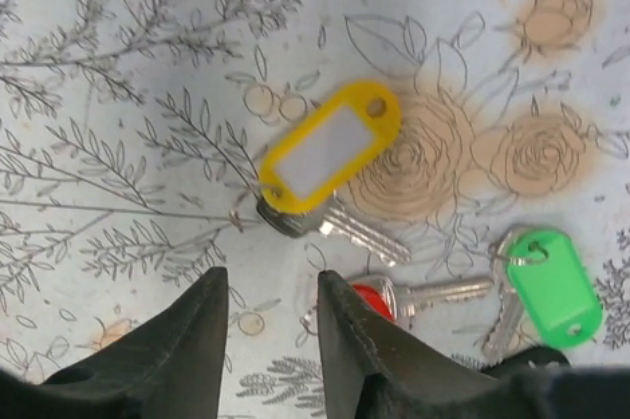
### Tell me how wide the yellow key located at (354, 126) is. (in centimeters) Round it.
2 centimeters

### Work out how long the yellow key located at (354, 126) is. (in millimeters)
50 millimeters

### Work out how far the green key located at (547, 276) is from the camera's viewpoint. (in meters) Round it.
0.17 meters

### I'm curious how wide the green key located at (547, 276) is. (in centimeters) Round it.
2 centimeters

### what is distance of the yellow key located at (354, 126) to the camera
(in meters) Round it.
0.16 meters

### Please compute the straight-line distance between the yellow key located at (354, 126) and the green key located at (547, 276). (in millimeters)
80 millimeters

